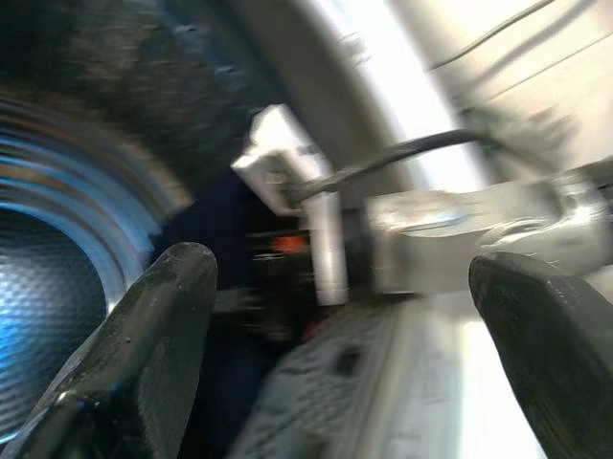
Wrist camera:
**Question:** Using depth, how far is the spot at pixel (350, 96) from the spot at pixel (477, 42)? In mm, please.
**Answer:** About 164mm

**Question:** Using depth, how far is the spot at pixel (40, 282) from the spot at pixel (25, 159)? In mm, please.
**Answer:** About 186mm

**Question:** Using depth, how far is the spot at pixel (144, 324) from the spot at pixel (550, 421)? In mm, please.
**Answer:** About 72mm

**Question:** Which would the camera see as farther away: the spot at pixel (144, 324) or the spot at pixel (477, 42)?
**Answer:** The spot at pixel (477, 42)

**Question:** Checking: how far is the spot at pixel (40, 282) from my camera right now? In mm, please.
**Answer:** About 576mm

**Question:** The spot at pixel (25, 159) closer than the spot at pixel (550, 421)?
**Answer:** No

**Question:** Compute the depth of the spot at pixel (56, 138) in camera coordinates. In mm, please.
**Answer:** About 583mm

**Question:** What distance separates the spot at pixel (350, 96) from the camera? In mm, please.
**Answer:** About 295mm

